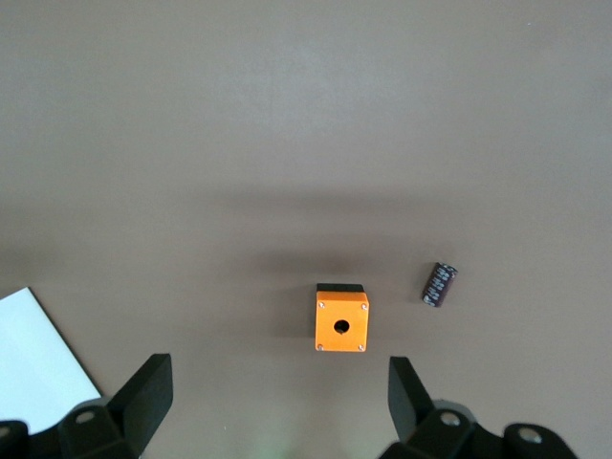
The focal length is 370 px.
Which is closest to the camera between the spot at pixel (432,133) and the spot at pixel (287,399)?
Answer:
spot at pixel (432,133)
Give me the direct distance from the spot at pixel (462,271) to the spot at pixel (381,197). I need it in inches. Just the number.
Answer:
6.8
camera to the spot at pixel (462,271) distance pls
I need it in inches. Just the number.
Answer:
22.1
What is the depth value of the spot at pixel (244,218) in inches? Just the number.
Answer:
21.3
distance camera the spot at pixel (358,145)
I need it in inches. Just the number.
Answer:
20.2
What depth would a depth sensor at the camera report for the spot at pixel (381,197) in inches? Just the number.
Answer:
21.0
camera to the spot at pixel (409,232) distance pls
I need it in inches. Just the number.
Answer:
21.5
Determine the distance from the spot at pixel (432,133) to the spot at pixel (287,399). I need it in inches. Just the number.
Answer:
18.9
